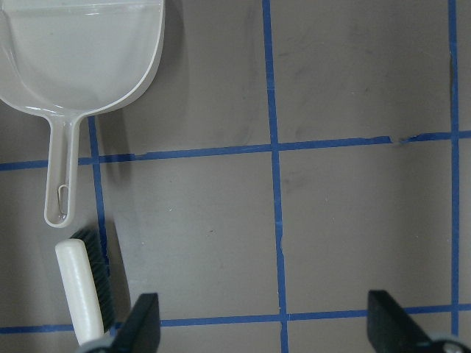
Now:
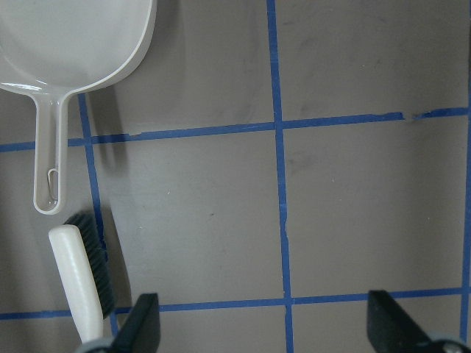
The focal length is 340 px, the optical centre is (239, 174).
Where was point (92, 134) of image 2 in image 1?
[100, 154]
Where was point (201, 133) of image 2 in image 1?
[202, 154]
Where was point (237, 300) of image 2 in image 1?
[234, 316]
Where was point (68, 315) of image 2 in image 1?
[69, 329]
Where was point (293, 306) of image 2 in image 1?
[288, 322]
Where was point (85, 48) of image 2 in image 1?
[97, 75]
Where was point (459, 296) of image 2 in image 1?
[449, 313]
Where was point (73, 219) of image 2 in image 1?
[79, 234]
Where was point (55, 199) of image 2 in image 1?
[64, 213]
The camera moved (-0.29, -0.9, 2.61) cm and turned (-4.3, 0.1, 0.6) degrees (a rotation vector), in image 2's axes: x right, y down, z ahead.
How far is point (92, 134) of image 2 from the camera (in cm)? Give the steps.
Match in image 1: (100, 154)
Lens distortion: small
With the camera's turn undone = (100, 154) rotated by (4.3, -0.1, -0.6) degrees = (98, 130)
Shift in x = 98 - 92 = 6 px, too small to triangulate
Depth ≈ 43.5 cm
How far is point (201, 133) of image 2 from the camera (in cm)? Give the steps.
Match in image 1: (202, 154)
Lens distortion: small
With the camera's turn undone = (202, 154) rotated by (4.3, -0.1, -0.6) degrees = (201, 129)
Shift in y = 129 - 133 = -4 px, too small to triangulate
Depth ≈ 43.0 cm
